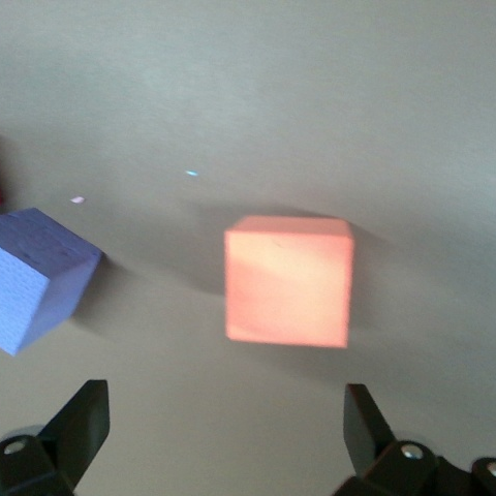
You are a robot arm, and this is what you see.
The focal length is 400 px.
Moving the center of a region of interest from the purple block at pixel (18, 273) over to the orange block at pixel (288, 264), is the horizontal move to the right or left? Right.
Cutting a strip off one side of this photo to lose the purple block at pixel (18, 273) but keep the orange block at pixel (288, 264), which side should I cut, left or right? Left.
